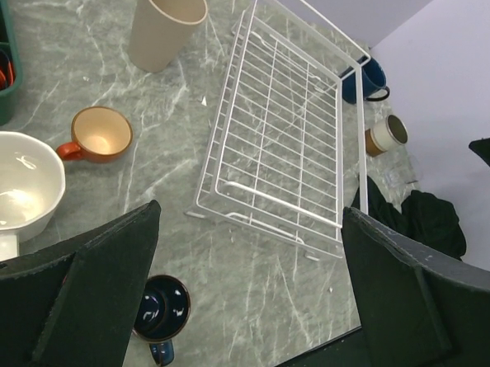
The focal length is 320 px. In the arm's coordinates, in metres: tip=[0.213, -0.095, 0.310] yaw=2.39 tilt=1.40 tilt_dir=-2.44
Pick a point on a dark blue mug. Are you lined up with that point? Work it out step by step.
Dark blue mug: at (163, 312)
Where the gripper would land if lowered straight down: (111, 286)
Error right in the picture ≈ 0.049 m
Error up in the picture ≈ -0.027 m
Picture right, in the arm's axes = (cos(yaw), sin(yaw)) = (cos(2.39), sin(2.39)) = (-0.731, 0.683)
Picture up, in the arm's axes = (-sin(yaw), cos(yaw)) = (-0.683, -0.731)
Move = error right · picture right + error up · picture up = 0.049 · (-0.731, 0.683) + (-0.027) · (-0.683, -0.731) = (-0.017, 0.053) m
Target = tip + move = (0.213, -0.095) + (-0.017, 0.053) = (0.196, -0.042) m
Length of the move = √((-0.017)² + 0.053²) = 0.056 m
Lined up (within 0.02 m)? 0.056 ≥ 0.02, so no
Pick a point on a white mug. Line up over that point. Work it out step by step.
White mug: at (31, 169)
Where the gripper would land if lowered straight down: (111, 286)
Error right in the picture ≈ -0.104 m
Error up in the picture ≈ 0.078 m
Picture right, in the arm's axes = (cos(yaw), sin(yaw)) = (cos(2.39), sin(2.39)) = (-0.731, 0.683)
Picture up, in the arm's axes = (-sin(yaw), cos(yaw)) = (-0.683, -0.731)
Move = error right · picture right + error up · picture up = -0.104 · (-0.731, 0.683) + 0.078 · (-0.683, -0.731) = (0.023, -0.128) m
Target = tip + move = (0.213, -0.095) + (0.023, -0.128) = (0.236, -0.223) m
Length of the move = √(0.023² + (-0.128)²) = 0.130 m
Lined up already (within 0.02 m)? 0.130 ≥ 0.02, so no
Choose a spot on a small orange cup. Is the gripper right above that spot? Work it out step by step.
Small orange cup: at (101, 130)
Where the gripper would land if lowered straight down: (111, 286)
Error right in the picture ≈ -0.057 m
Error up in the picture ≈ 0.163 m
Picture right, in the arm's axes = (cos(yaw), sin(yaw)) = (cos(2.39), sin(2.39)) = (-0.731, 0.683)
Picture up, in the arm's axes = (-sin(yaw), cos(yaw)) = (-0.683, -0.731)
Move = error right · picture right + error up · picture up = -0.057 · (-0.731, 0.683) + 0.163 · (-0.683, -0.731) = (-0.070, -0.158) m
Target = tip + move = (0.213, -0.095) + (-0.070, -0.158) = (0.143, -0.253) m
Length of the move = √((-0.070)² + (-0.158)²) = 0.173 m
Lined up (within 0.02 m)? 0.173 ≥ 0.02, so no
